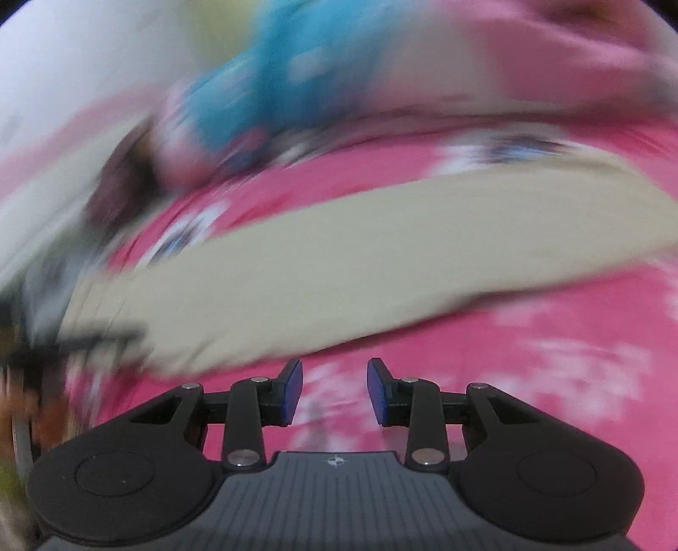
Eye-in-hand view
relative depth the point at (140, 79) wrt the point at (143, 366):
90.0 cm
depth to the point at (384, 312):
23.5 cm
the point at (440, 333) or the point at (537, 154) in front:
the point at (440, 333)
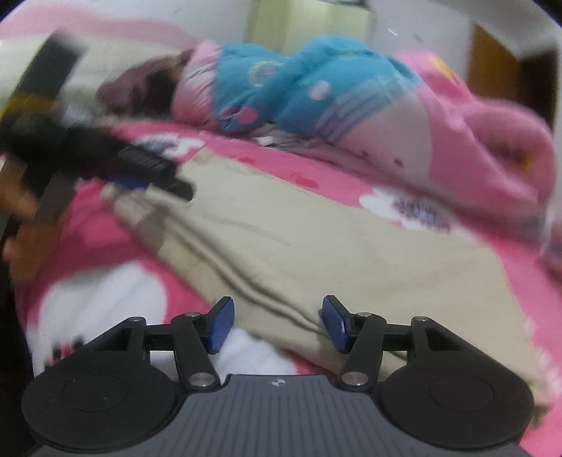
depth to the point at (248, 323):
13.5 cm
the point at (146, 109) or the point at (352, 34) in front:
the point at (146, 109)
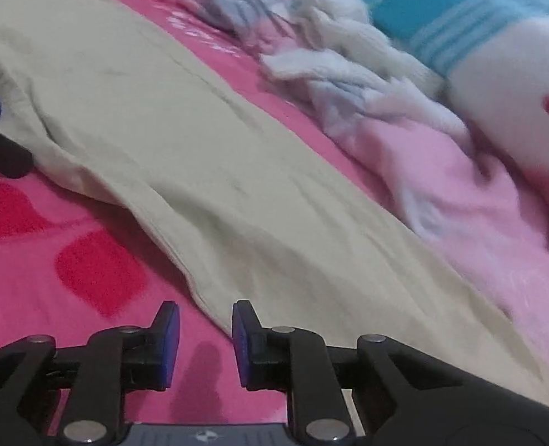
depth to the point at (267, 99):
44.0 cm
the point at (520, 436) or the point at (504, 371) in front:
the point at (520, 436)
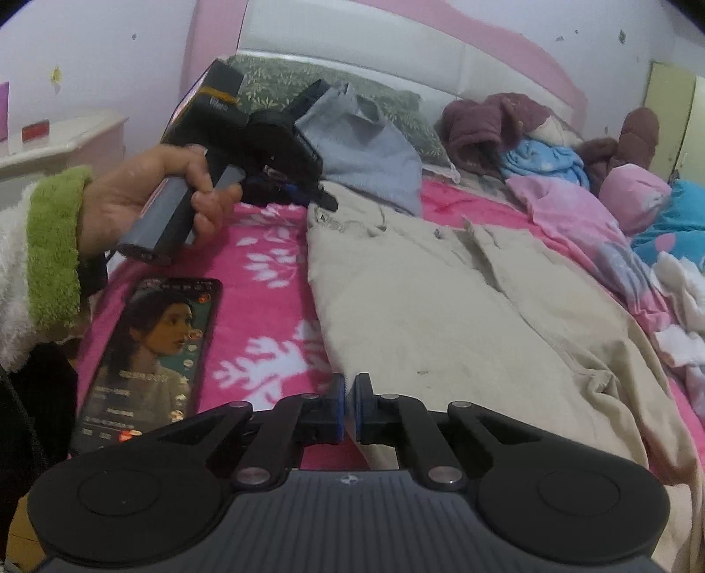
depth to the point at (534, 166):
73.0 cm
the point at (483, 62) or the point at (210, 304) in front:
the point at (210, 304)
